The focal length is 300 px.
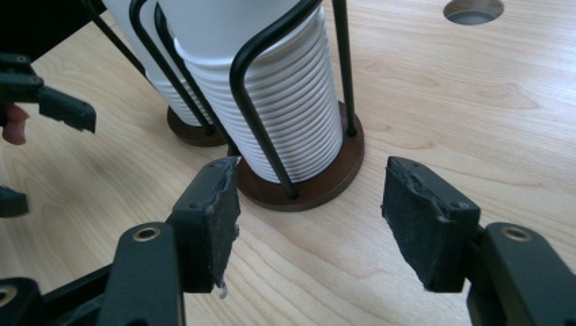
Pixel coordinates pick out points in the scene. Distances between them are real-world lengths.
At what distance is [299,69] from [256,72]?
22 millimetres

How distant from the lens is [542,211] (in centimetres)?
16.9

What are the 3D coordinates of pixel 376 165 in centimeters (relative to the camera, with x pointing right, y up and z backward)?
(6.5, -0.1, -21.3)

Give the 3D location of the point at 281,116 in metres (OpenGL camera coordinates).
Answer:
(-0.003, 0.026, -0.159)

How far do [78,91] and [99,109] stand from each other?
0.236 feet

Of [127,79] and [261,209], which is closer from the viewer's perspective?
[261,209]

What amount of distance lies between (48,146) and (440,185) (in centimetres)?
40.2

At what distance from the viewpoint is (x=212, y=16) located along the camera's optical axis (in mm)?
118

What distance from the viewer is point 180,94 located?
21.8cm

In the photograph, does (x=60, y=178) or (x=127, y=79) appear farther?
(x=127, y=79)

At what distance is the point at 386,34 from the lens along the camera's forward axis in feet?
0.958

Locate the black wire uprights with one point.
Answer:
(250,102)

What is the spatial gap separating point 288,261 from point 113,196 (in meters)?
0.175

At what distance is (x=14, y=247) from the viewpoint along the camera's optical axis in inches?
10.16

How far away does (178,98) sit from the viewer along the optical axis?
0.773 ft

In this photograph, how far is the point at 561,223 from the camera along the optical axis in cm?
16.3

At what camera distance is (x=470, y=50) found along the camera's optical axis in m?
0.252
